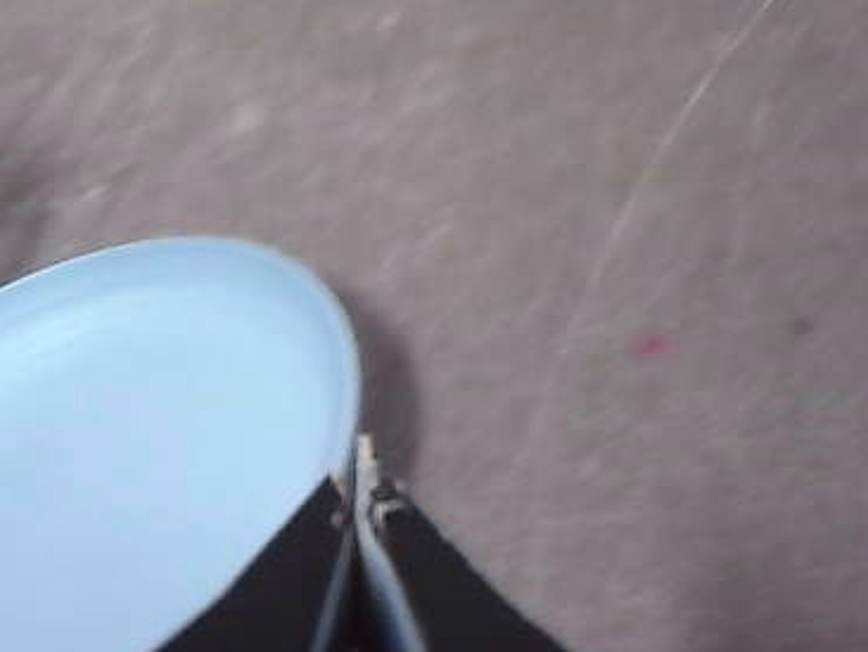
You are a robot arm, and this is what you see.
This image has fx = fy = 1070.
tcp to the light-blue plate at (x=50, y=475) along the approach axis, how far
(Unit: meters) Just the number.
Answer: 0.164
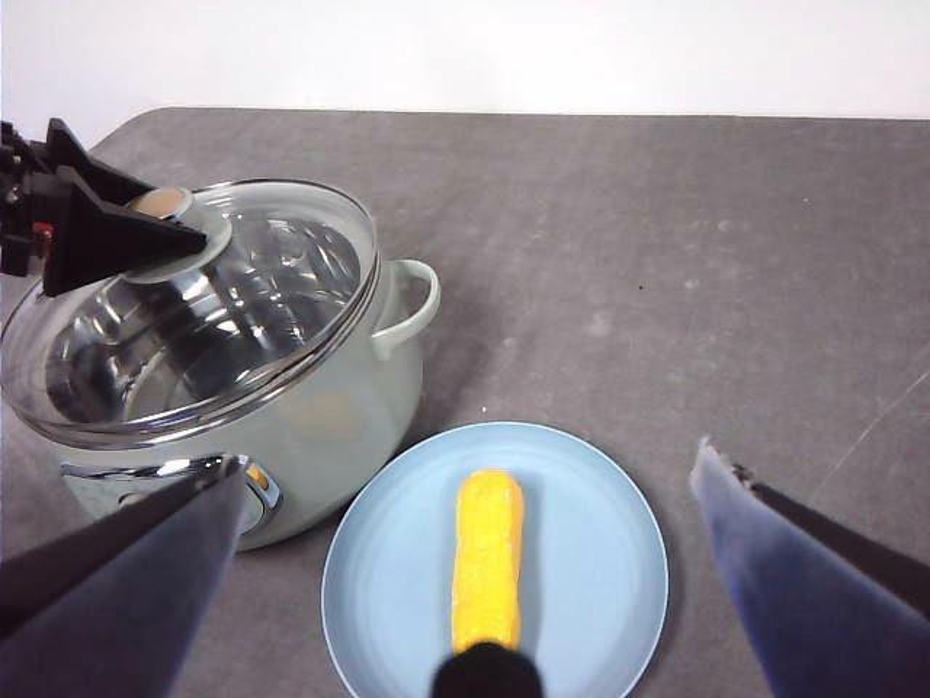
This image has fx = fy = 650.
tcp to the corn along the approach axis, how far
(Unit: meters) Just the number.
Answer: 0.208
